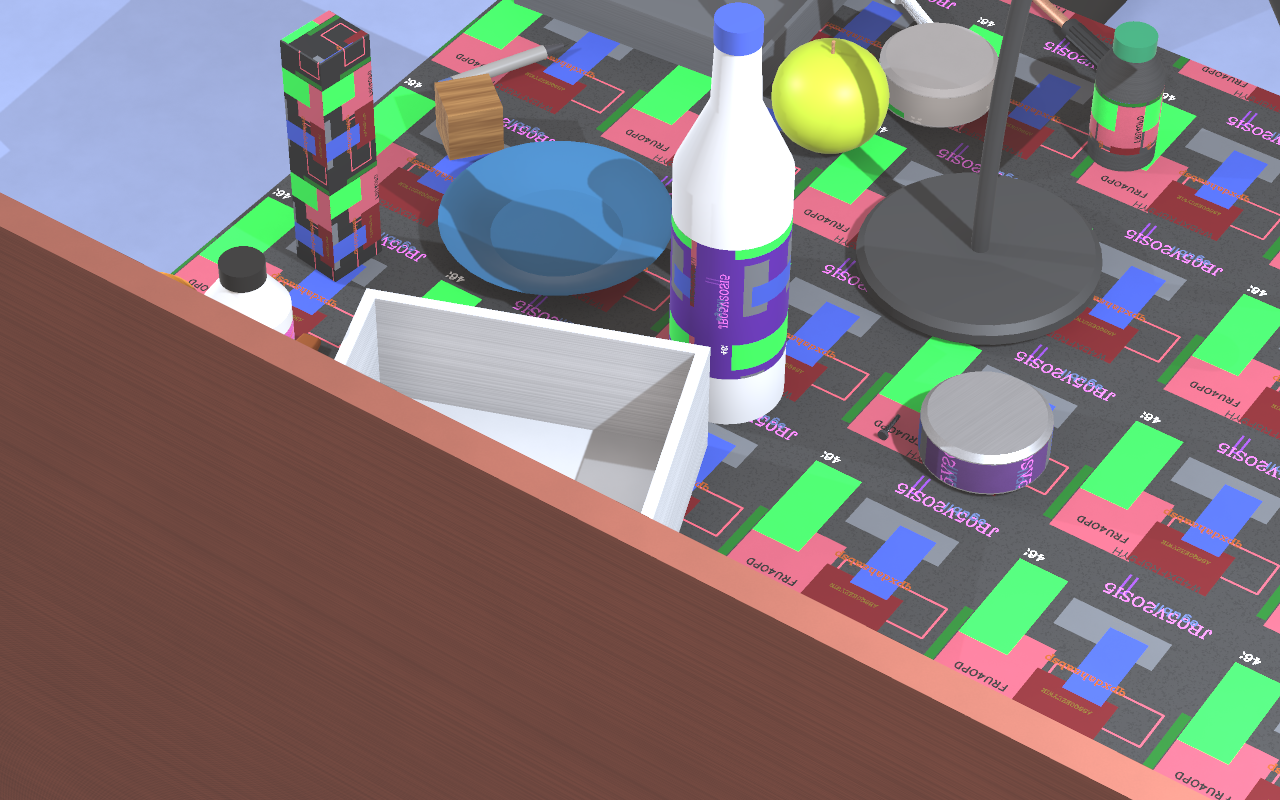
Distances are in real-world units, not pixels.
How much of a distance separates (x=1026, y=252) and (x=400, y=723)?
27.35 inches

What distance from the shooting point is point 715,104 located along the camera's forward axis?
6.824 feet

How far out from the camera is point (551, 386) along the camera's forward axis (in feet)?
7.216

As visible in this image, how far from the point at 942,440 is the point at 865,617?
0.445 ft

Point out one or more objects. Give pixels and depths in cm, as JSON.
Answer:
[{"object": "block", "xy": [469, 116], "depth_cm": 239.5}, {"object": "can", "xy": [939, 74], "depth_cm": 243.5}]

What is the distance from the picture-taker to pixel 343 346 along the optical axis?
7.057ft

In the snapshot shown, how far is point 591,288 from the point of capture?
90.28 inches

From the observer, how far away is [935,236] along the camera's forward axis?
7.661ft

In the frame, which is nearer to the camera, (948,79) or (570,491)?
(570,491)

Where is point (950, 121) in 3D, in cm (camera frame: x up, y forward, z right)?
(19.8, 243.9, 22.1)

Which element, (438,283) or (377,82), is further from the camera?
(377,82)

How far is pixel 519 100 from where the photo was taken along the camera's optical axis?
2.466 m

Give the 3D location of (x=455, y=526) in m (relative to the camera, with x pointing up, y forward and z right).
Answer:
(-0.062, 1.677, -0.090)

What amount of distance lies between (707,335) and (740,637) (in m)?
0.603

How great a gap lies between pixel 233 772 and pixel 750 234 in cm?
46.3

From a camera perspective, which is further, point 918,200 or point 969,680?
point 918,200

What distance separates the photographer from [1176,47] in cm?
369.0

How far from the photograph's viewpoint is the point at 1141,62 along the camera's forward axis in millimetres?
2358
